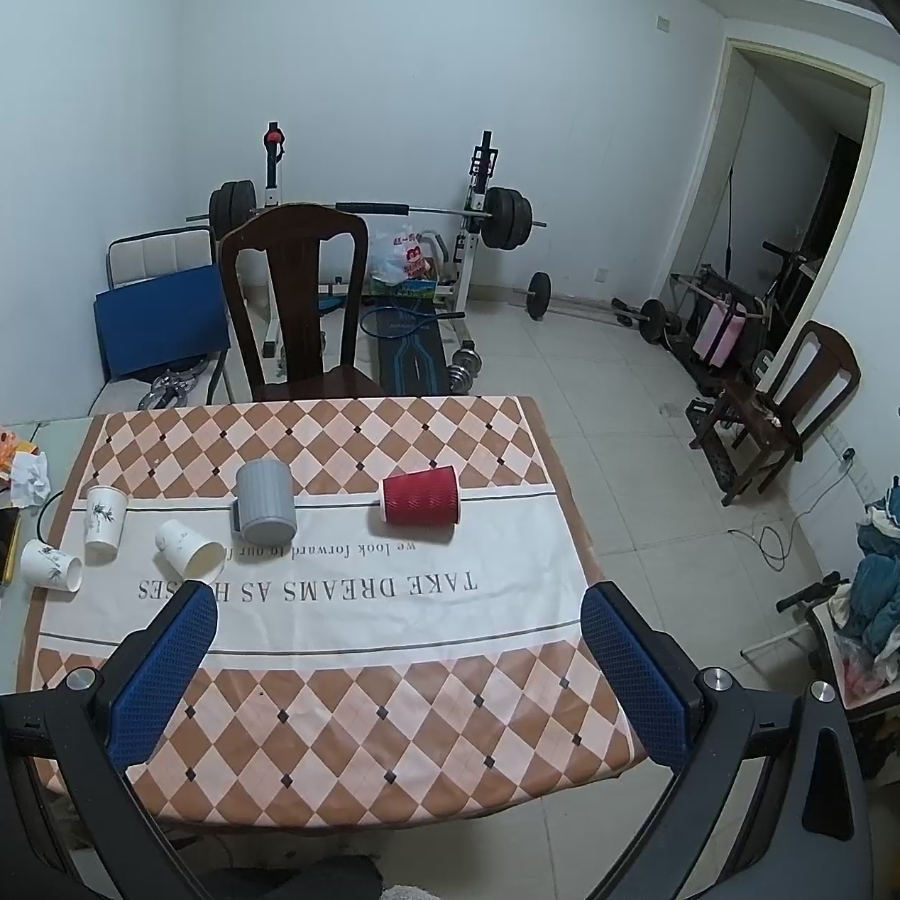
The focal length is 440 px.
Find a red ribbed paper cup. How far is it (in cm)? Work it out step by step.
Location: (423, 497)
Edge pixels: (381, 505), (459, 494)
Apparent span = sqrt((459 - 381)^2 + (505 - 494)^2) = 79 px
Physical span ≈ 10.4 cm
Distance = focal length * physical span / apparent span = 440 * 10.4 / 79 = 57.9 cm
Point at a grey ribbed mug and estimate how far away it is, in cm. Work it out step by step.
Location: (265, 501)
Edge pixels: (264, 458), (264, 546)
Apparent span = 546 - 458 = 88 px
Physical span ≈ 11.8 cm
Distance = focal length * physical span / apparent span = 440 * 11.8 / 88 = 59.0 cm
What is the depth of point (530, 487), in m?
0.69
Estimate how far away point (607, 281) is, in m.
2.50
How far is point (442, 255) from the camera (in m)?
2.18
